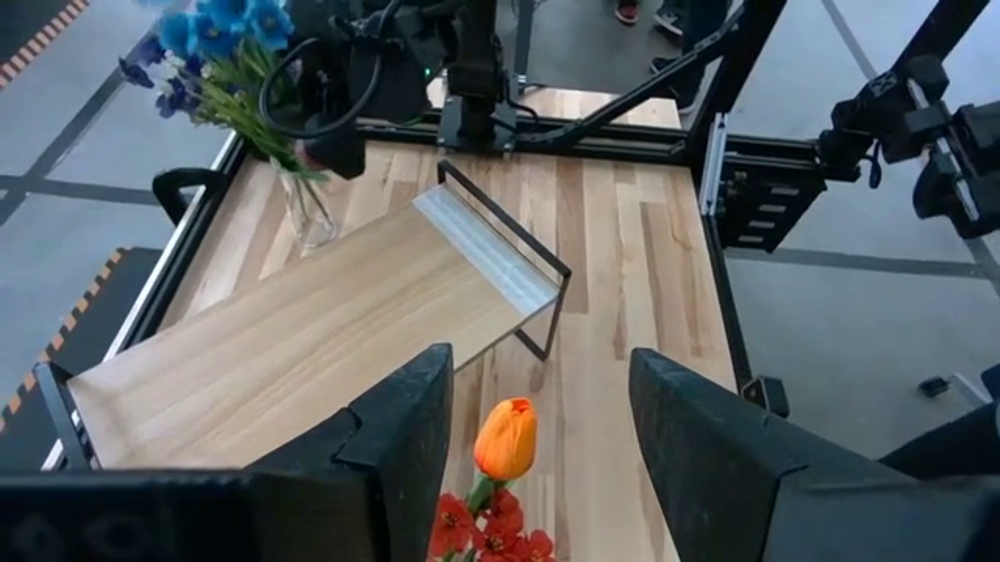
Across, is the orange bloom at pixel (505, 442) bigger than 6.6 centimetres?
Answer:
no
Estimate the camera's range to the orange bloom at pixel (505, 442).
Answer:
I'd estimate 10.5 inches.
